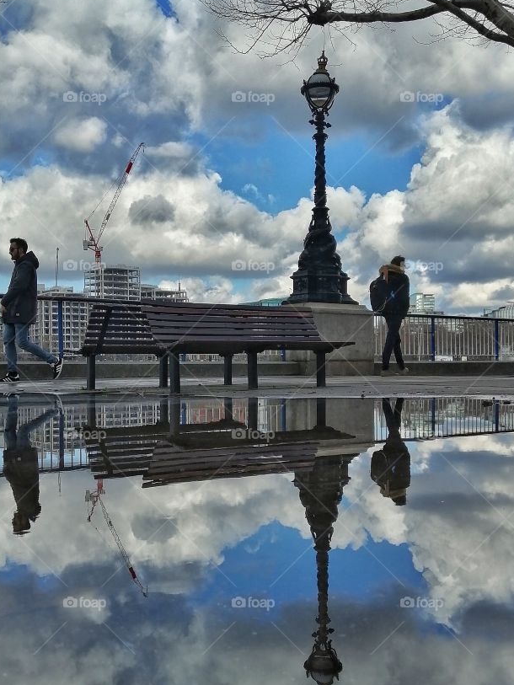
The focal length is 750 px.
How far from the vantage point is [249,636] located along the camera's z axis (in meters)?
1.59

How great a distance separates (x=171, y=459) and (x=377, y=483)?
4.35 ft

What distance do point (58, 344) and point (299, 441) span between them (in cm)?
1071

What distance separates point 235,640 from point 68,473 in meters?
2.40

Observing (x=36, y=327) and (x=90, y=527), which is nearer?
(x=90, y=527)

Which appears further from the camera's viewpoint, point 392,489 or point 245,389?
point 245,389

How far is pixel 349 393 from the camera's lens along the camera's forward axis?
10069 mm

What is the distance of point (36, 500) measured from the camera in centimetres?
313

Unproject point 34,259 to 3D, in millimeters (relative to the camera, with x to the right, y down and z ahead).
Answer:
(-3359, -1239, 11300)

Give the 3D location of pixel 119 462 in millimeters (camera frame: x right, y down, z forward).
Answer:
(-775, 679, 4151)

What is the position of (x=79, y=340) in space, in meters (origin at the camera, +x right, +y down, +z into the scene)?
(-3.17, -0.02, 13.29)

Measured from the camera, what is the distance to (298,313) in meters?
10.4

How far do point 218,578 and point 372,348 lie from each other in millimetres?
16386

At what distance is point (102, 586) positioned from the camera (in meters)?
1.92

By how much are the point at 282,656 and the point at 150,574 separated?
66cm

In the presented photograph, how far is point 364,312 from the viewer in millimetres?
17156

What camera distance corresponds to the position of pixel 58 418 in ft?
22.4

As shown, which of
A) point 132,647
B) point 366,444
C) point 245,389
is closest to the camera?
point 132,647

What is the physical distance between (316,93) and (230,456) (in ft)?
44.4

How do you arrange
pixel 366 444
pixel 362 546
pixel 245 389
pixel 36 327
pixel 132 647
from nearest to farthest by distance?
1. pixel 132 647
2. pixel 362 546
3. pixel 366 444
4. pixel 245 389
5. pixel 36 327

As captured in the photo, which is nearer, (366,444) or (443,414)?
(366,444)

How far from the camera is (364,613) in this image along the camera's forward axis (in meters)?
1.73

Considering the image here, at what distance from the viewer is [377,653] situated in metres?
1.51
